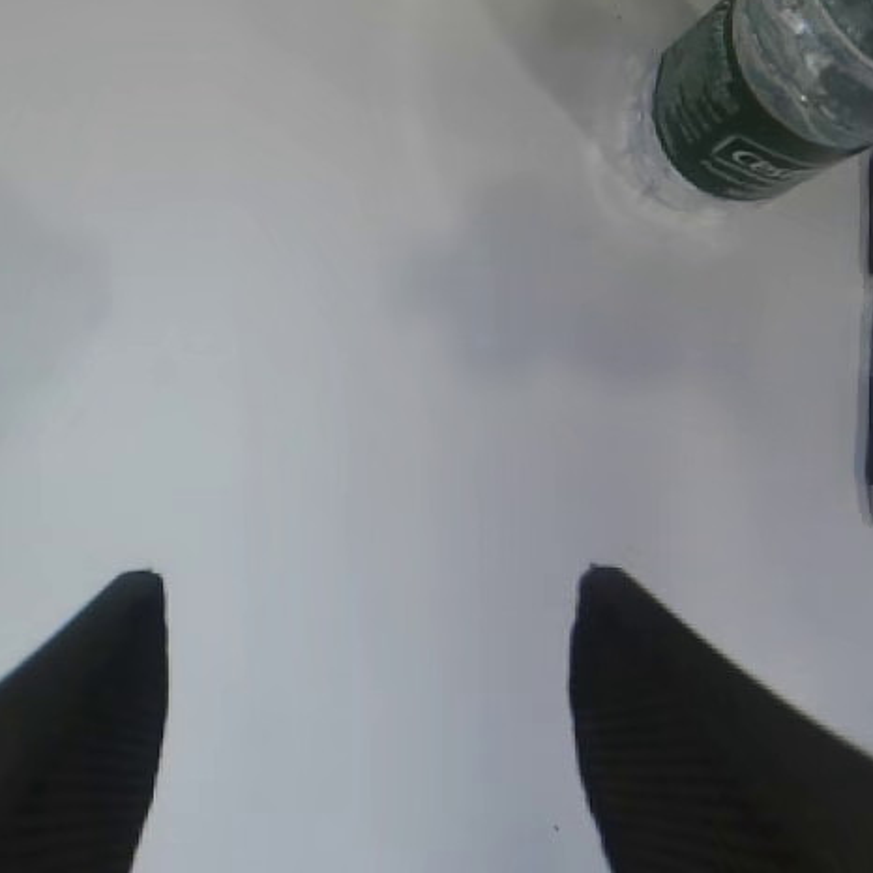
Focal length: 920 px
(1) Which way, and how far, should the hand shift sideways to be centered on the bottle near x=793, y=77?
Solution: Right by 10.7 cm
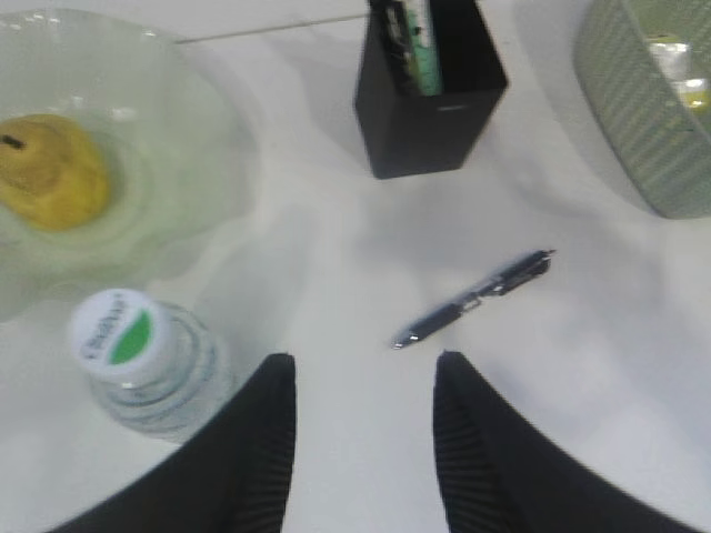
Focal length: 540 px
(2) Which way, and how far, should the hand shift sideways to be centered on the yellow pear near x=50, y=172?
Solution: Left by 18.1 cm
